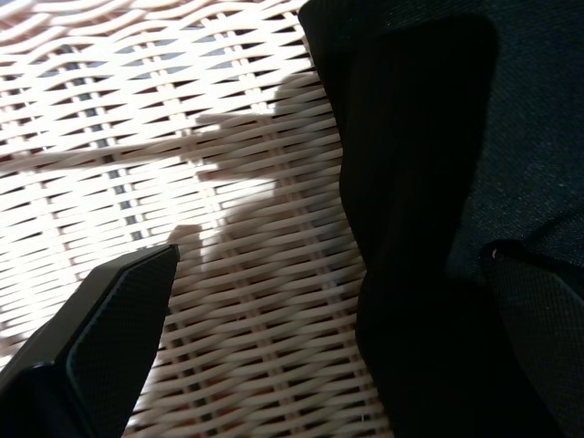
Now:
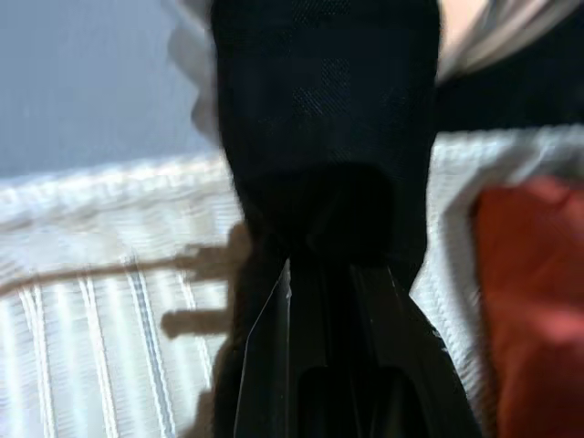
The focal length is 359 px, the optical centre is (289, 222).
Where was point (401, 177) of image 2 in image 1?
moved
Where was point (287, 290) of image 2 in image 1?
on the gripper
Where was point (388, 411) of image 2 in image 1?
on the gripper
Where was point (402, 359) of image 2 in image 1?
on the gripper
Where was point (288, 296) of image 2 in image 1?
on the gripper
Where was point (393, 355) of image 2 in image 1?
on the gripper
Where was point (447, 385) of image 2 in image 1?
on the gripper
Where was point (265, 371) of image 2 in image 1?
on the gripper
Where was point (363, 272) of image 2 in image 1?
on the gripper
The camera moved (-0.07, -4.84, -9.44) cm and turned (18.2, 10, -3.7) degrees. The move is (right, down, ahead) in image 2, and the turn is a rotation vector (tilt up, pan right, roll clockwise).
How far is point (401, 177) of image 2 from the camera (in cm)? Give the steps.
In image 1: it moved, so can't triangulate
Depth ≈ 10.4 cm
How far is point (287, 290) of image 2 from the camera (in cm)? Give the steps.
In image 1: it moves with the camera, so can't triangulate
Depth ≈ 8.7 cm
